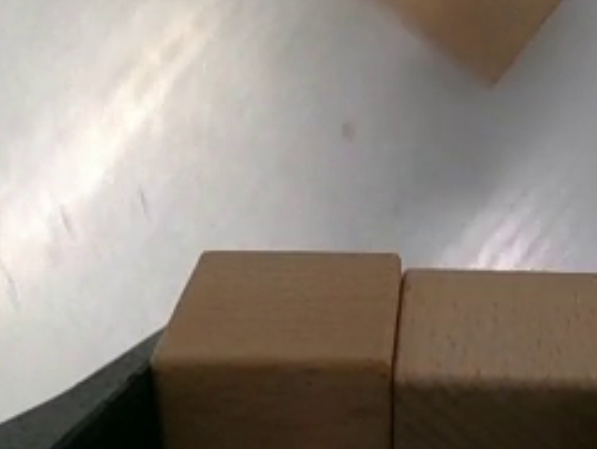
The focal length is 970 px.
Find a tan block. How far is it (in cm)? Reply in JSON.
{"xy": [273, 358], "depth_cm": 12.1}
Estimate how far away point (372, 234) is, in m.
0.24
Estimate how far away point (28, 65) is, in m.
0.22
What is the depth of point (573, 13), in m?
0.23
